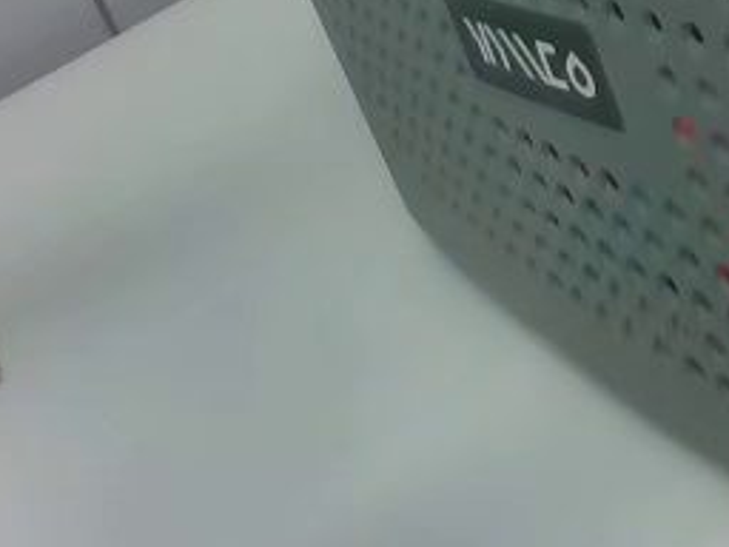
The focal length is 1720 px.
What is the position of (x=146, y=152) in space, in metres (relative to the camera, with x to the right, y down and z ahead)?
(-0.076, -0.042, 0.603)

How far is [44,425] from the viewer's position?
0.48m

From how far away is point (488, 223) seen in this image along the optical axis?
1.298 ft

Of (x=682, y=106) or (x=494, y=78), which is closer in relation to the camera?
(x=682, y=106)

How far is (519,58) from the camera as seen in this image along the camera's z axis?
1.065ft

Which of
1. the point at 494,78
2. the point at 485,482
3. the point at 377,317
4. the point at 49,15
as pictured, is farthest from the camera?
the point at 49,15

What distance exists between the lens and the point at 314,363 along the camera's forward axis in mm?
457

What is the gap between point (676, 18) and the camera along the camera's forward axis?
267mm

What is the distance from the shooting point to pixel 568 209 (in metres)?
0.35

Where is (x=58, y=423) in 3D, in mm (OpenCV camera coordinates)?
(-86, 42, 482)

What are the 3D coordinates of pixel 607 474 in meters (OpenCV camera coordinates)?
(0.054, 0.044, 0.378)

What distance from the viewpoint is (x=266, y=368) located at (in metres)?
0.46

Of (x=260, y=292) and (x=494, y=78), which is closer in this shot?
(x=494, y=78)

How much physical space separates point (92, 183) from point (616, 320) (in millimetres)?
283

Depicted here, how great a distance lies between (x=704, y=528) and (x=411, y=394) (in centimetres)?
9.8

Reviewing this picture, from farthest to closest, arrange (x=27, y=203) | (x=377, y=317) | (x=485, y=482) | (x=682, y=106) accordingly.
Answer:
(x=27, y=203) > (x=377, y=317) > (x=485, y=482) > (x=682, y=106)

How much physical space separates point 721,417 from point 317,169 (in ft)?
0.75

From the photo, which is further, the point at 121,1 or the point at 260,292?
the point at 121,1

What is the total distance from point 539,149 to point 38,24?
16.22 inches

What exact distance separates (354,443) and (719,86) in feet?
0.58

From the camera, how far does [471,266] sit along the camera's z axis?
442 millimetres

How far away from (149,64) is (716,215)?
0.41 meters

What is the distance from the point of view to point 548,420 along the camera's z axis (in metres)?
0.40
